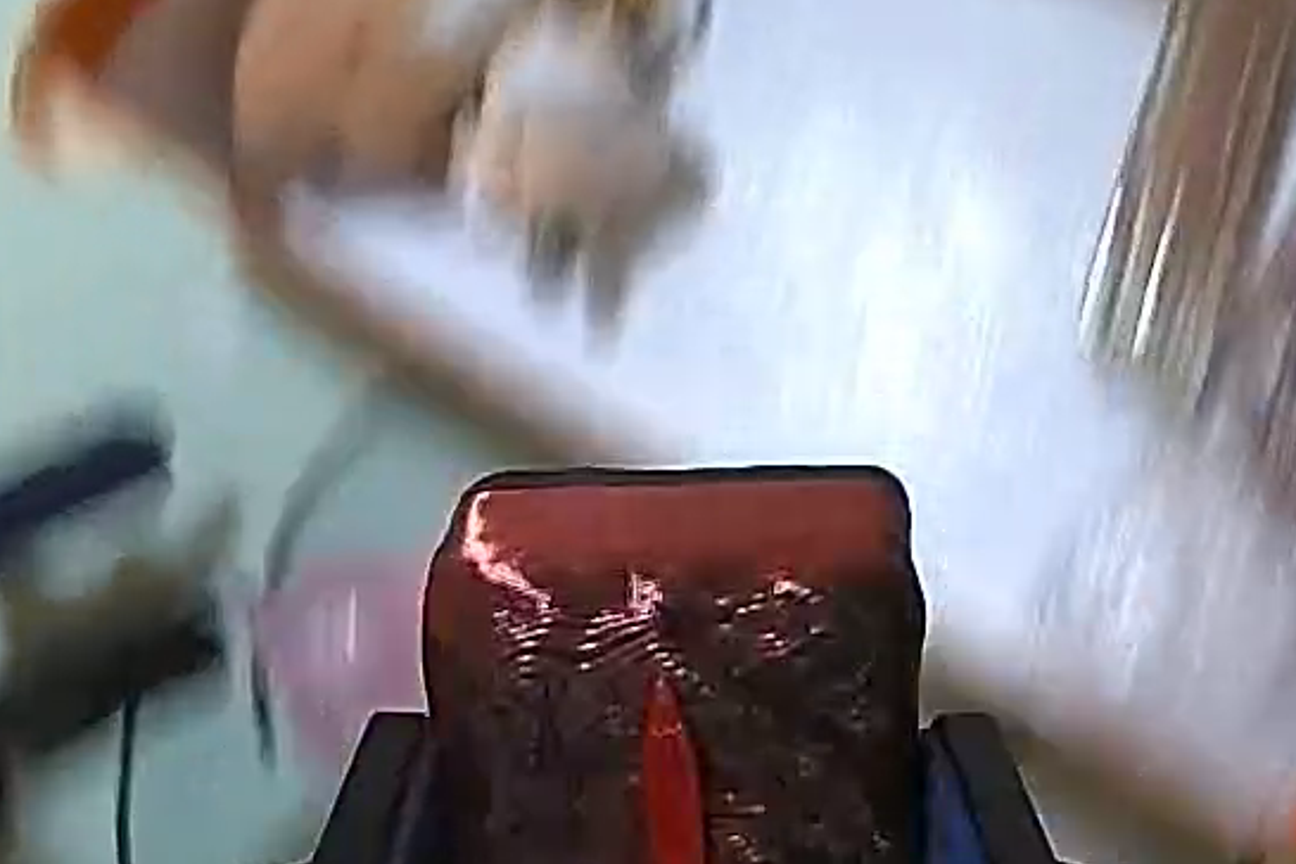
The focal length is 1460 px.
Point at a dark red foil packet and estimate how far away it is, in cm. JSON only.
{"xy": [675, 675], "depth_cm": 10.6}
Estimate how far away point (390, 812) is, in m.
0.102
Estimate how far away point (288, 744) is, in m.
0.253
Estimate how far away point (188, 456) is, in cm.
28.1
